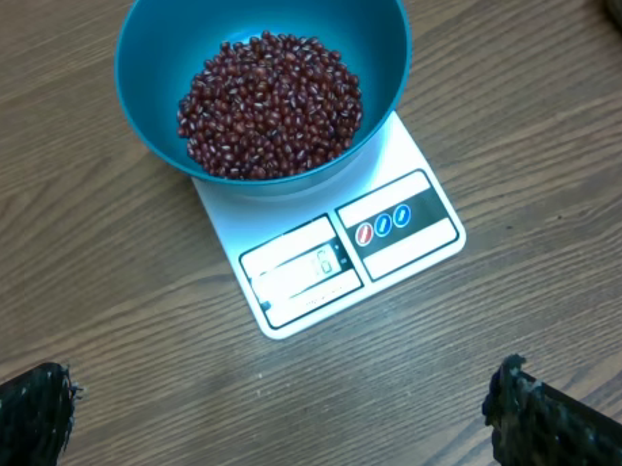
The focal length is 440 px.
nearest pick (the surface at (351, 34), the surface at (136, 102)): surface at (136, 102)
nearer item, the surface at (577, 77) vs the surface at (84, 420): surface at (84, 420)
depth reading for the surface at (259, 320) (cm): 28.8
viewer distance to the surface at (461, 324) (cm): 30.0
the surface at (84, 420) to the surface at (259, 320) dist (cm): 13.8
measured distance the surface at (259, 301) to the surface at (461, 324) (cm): 13.6
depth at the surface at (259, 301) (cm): 29.0
